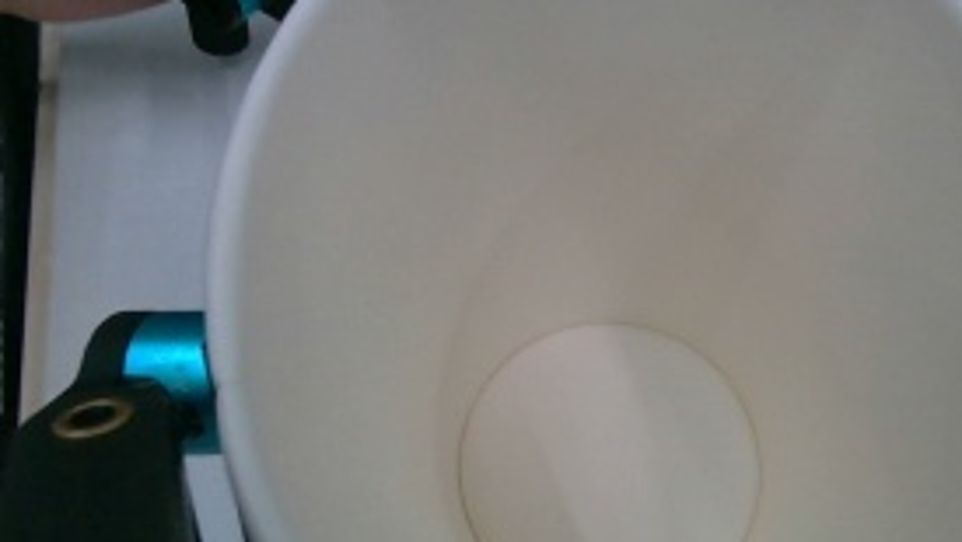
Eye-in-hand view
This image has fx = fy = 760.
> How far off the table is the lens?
The camera is at 0.185 metres.
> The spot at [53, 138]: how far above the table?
Its height is 0.000 metres.
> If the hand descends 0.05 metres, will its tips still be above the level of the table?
yes
